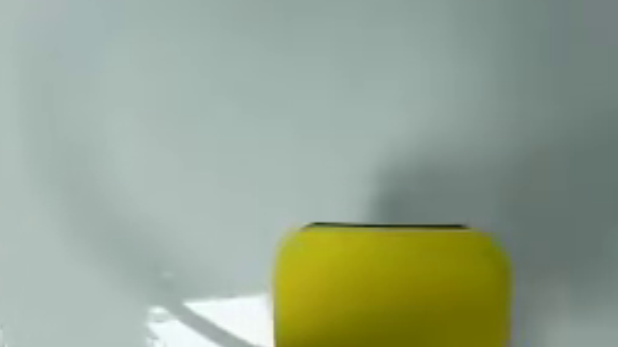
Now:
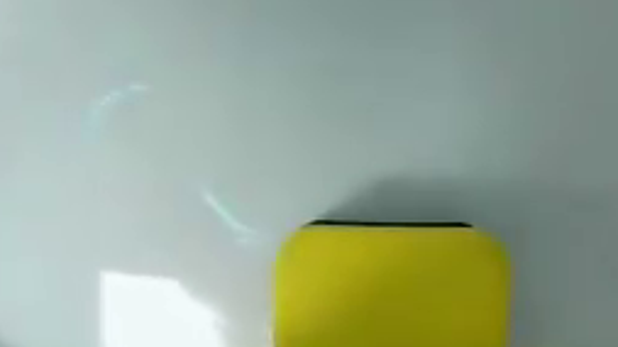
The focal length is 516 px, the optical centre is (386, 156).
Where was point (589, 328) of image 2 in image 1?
out of view
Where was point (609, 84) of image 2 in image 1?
out of view
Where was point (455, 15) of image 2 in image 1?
out of view
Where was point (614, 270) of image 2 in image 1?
out of view
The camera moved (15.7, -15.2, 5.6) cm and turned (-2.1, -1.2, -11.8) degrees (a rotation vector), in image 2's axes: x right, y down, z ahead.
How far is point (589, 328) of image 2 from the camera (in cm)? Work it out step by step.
In image 1: out of view, so can't triangulate
Depth by eye ~ 12.7 cm
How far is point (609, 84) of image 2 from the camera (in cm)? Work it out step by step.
In image 1: out of view, so can't triangulate
Depth by eye ~ 13.2 cm
